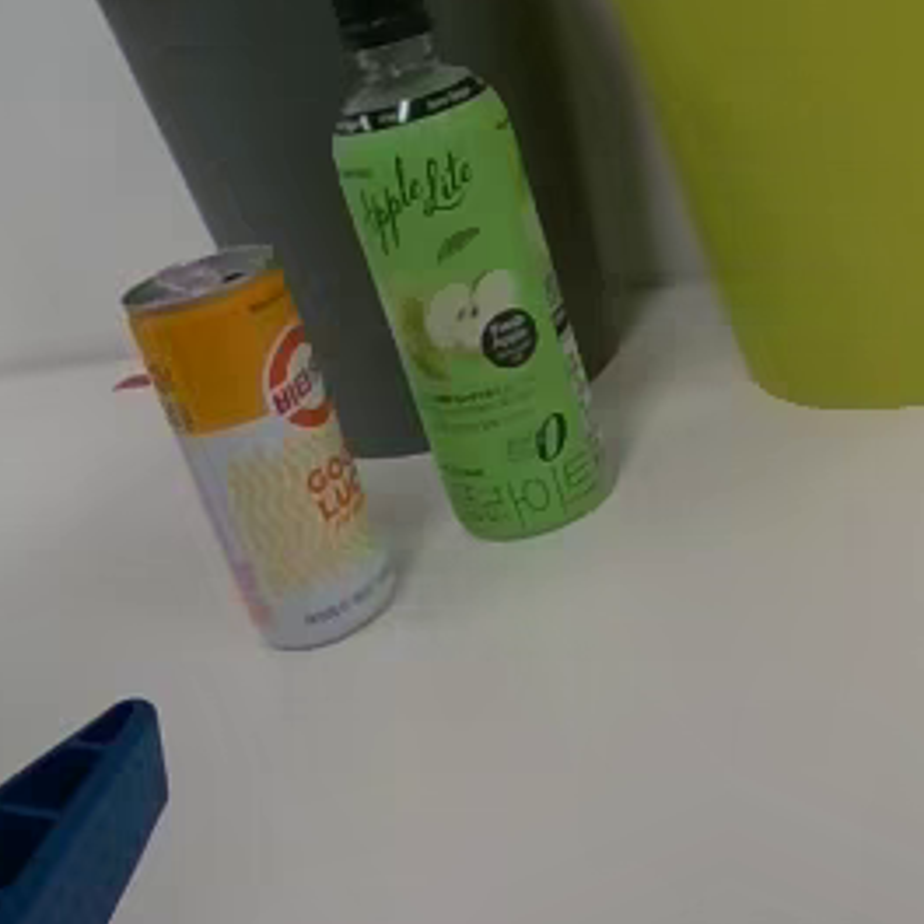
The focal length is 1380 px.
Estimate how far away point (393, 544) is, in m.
0.536
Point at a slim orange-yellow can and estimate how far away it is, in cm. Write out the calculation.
Position in the image: (236, 369)
Endpoints: (191, 262), (340, 636)
Apparent size = √((340 - 191)² + (636 - 262)²) = 403 px
True size ≈ 13.8 cm
Depth = focal length × true size / apparent size = 1380 × 13.8 / 403 = 47.3 cm
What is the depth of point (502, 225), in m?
0.478
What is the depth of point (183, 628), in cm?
51.3
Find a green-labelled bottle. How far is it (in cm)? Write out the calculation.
Position in the image: (446, 211)
Endpoints: (375, 285), (541, 230)
Apparent size = √((541 - 375)² + (285 - 230)²) = 175 px
True size ≈ 6.2 cm
Depth = focal length × true size / apparent size = 1380 × 6.2 / 175 = 48.9 cm
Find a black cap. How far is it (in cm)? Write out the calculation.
Position in the image: (386, 12)
Endpoints: (337, 24), (421, 1)
Apparent size = √((421 - 337)² + (24 - 1)²) = 87 px
True size ≈ 2.9 cm
Depth = focal length × true size / apparent size = 1380 × 2.9 / 87 = 46.0 cm
